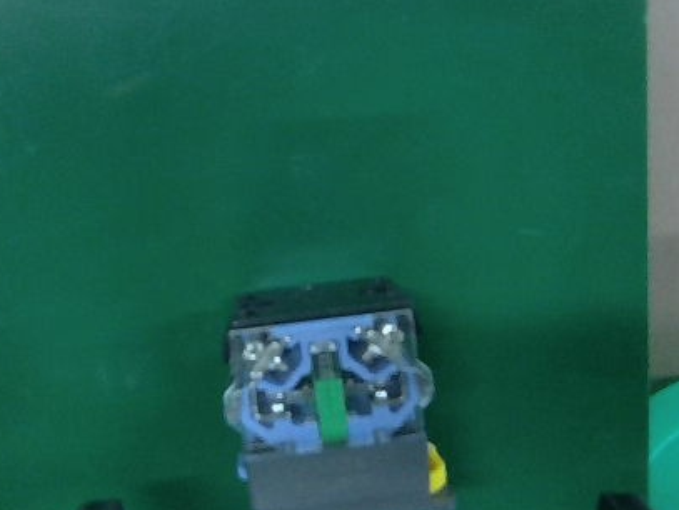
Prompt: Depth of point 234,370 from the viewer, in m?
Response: 0.16 meters

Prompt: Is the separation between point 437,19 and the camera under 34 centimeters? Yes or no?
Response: yes

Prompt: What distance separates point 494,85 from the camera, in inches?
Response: 7 inches

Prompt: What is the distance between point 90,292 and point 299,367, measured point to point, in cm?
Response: 5 centimeters

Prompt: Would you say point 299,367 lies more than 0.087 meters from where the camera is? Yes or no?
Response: yes

